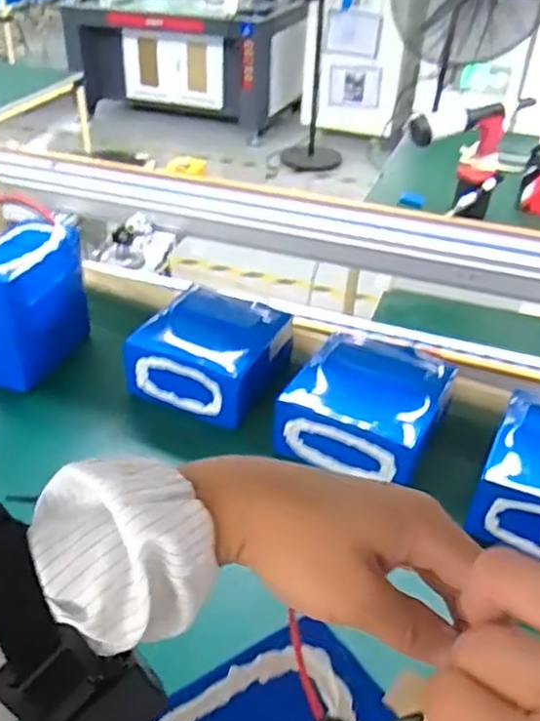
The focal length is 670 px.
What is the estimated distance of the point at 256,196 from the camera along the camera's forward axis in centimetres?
162.5

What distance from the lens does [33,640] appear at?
0.809 ft

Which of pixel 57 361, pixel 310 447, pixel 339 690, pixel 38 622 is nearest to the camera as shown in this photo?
pixel 38 622

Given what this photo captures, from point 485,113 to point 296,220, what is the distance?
47.6 centimetres

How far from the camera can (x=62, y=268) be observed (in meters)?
0.732

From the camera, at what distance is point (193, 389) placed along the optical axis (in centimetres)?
71.9

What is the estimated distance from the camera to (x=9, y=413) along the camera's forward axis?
79.0 centimetres

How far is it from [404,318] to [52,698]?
208.7 centimetres

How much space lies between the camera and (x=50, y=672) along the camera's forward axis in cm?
24.8

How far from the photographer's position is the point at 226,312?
0.760 meters

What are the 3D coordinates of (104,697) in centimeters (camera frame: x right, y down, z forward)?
(-7.2, 14.7, 28.1)

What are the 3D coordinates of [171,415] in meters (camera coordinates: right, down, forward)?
(-0.115, 0.063, 0.769)

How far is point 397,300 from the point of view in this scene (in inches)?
88.27

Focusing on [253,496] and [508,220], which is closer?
[253,496]

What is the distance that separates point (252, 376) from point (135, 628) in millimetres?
481

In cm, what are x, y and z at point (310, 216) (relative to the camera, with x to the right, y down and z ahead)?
(9.5, -34.7, 163.6)

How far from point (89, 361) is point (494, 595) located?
720 mm

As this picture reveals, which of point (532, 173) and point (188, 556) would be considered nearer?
point (188, 556)

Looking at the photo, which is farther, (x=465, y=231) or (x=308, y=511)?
(x=465, y=231)

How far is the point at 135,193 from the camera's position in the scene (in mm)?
1586

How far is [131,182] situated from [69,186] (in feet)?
0.476

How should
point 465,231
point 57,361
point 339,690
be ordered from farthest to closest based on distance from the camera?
1. point 465,231
2. point 57,361
3. point 339,690

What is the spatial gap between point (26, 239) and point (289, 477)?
1.839 feet
